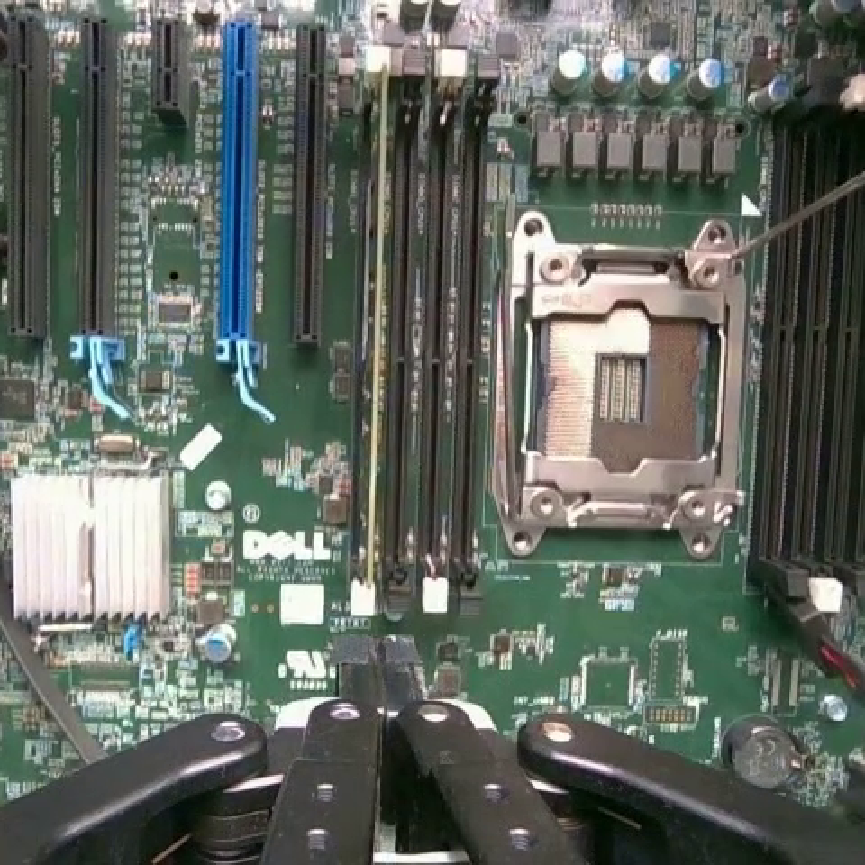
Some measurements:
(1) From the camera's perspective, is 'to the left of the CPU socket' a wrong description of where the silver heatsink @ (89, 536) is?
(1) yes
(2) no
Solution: 2
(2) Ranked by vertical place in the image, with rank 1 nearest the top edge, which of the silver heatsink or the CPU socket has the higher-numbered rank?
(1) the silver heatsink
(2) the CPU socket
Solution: 1
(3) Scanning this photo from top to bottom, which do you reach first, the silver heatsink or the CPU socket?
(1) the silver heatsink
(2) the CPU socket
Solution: 2
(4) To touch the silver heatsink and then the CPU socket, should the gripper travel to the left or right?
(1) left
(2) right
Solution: 2
